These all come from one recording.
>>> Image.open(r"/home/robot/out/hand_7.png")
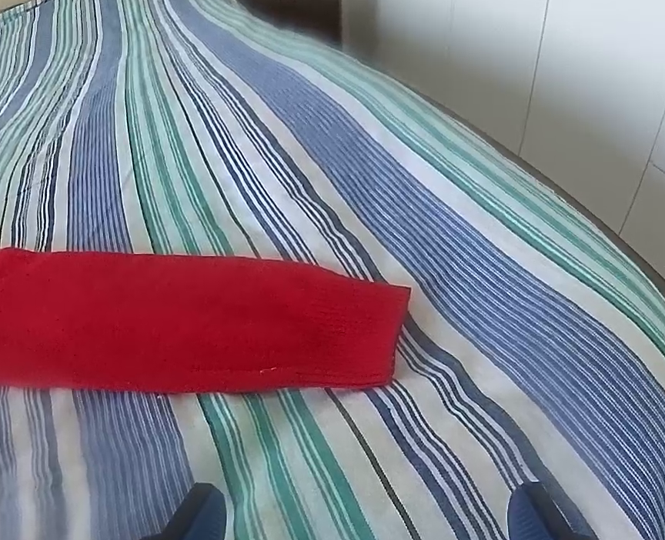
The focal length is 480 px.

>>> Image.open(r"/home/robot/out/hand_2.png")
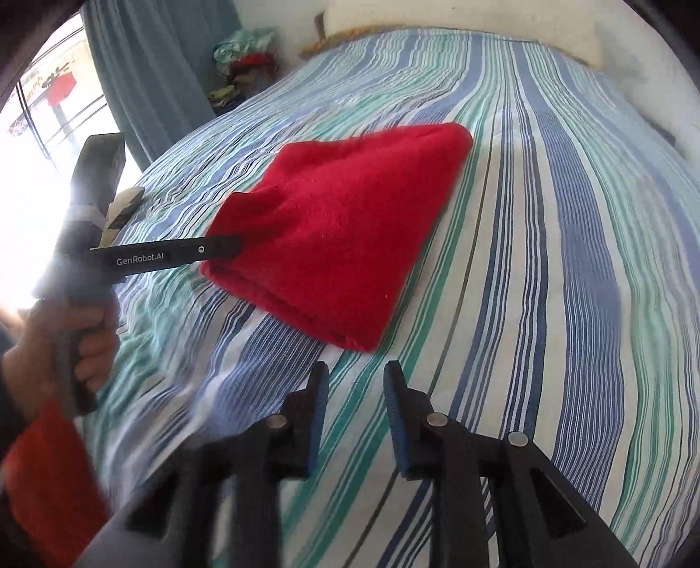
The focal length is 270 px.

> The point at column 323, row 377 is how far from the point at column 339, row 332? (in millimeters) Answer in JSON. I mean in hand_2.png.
{"result_mm": 47}
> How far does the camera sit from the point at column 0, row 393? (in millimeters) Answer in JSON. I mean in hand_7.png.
{"result_mm": 225}
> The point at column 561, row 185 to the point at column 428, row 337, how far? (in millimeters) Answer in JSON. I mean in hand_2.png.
{"result_mm": 219}
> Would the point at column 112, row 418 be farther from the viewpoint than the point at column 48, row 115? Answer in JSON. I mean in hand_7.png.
{"result": false}
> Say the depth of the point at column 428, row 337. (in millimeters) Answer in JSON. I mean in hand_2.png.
{"result_mm": 142}
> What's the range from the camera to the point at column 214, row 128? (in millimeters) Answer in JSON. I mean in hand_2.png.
{"result_mm": 697}
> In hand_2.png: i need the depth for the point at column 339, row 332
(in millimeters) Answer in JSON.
{"result_mm": 149}
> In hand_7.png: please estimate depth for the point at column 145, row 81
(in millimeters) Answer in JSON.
{"result_mm": 598}
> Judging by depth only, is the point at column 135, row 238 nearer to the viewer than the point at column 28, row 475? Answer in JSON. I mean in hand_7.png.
{"result": false}
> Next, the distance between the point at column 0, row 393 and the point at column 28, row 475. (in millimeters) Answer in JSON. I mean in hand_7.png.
{"result_mm": 67}
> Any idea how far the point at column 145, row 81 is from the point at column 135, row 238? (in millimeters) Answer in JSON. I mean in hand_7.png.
{"result_mm": 392}
